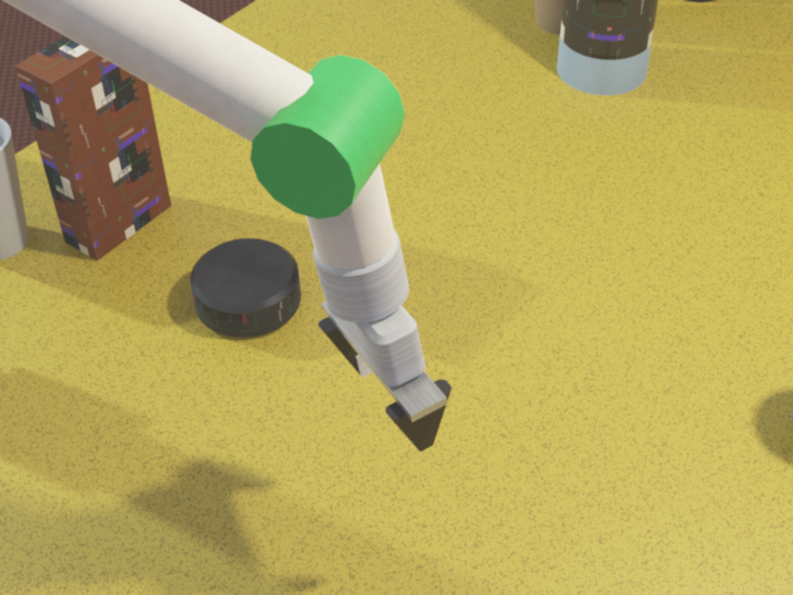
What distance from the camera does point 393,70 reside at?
1.20 meters

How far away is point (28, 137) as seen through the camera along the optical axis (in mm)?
2285

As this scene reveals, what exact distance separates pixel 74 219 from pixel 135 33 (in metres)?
0.43

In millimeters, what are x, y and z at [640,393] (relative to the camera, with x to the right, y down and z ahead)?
(180, 71, 898)

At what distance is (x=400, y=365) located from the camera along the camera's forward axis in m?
0.67

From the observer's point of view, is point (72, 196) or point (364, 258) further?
point (72, 196)

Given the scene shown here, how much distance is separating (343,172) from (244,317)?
0.36m

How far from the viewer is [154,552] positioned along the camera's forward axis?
31.81 inches

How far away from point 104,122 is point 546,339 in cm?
38.3

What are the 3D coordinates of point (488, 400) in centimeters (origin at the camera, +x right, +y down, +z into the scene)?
(6.8, 7.6, 89.7)

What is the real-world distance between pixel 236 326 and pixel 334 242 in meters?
0.32

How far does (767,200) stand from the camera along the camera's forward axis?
105.3 centimetres

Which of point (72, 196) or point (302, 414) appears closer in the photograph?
point (302, 414)

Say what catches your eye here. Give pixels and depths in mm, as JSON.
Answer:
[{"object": "box", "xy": [94, 145], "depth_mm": 952}]

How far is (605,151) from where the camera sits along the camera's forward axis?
1.11 meters

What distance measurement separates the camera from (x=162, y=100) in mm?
1176

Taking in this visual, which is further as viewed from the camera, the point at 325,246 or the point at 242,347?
the point at 242,347

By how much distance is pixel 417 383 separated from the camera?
68.4 centimetres
